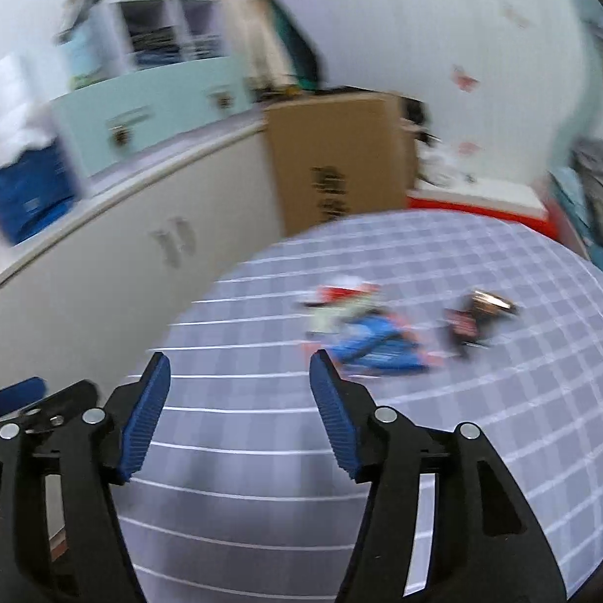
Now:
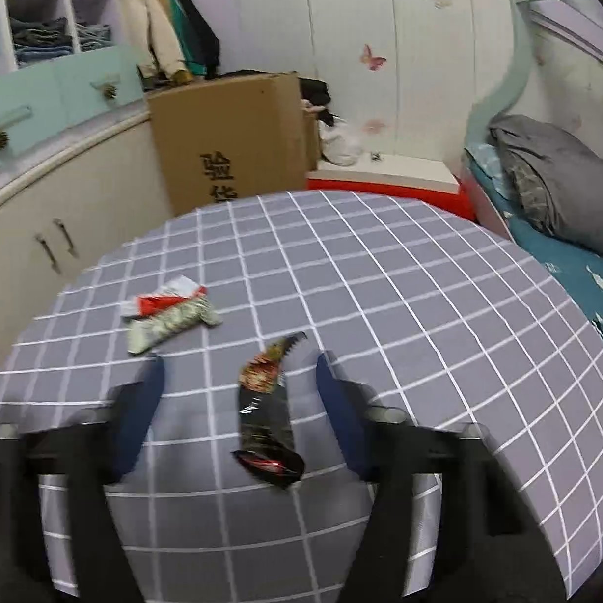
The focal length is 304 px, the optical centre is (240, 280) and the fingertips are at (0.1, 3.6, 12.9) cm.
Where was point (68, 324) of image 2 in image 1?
[235, 309]
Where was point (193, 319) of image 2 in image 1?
[367, 310]
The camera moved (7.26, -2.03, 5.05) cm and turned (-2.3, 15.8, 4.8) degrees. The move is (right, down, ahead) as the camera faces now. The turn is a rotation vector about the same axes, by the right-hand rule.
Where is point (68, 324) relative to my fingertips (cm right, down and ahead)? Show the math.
Same point in image 1: (235, 309)
Lens distortion: too large to triangulate
Depth: about 24.9 cm
Right of the camera: about -16.0 cm
Down from the camera: about 4.1 cm
From the fingertips = (right, down, depth) - fingertips = (-16.0, 4.1, 24.9) - (0.1, 3.6, 12.9) = (-16.1, 0.5, 12.0) cm
Would the fingertips close on that exact spot? no
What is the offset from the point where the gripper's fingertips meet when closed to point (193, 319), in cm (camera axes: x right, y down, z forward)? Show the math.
Same point in image 1: (367, 310)
Lens distortion: too large to triangulate
Depth: about 22.0 cm
Right of the camera = (x - centre x) * depth / focal length = (193 - 240) * 22.0 / 304 = -3.4 cm
Down from the camera = (y - centre y) * depth / focal length = (319 - 280) * 22.0 / 304 = 2.8 cm
From the fingertips = (right, down, depth) - fingertips = (-3.4, 2.8, 22.0) - (0.1, 3.6, 12.9) = (-3.5, -0.8, 9.1) cm
Would the fingertips close on that exact spot? no
